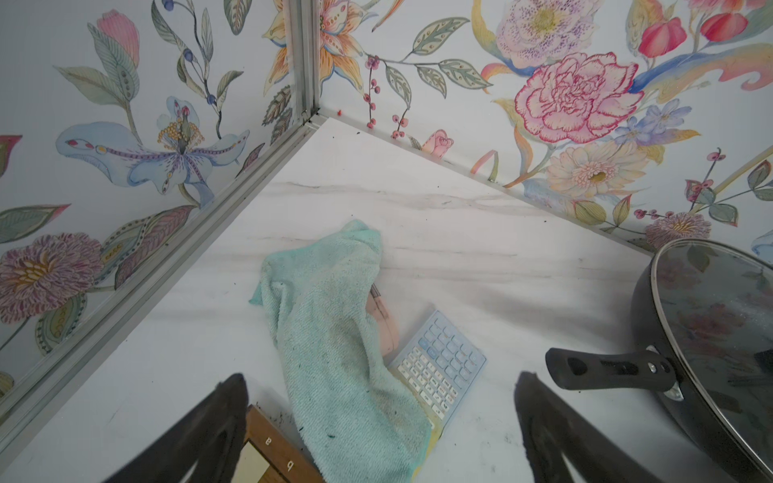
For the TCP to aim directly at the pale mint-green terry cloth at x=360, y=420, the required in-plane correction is 2.0 cm left and 16.2 cm down.
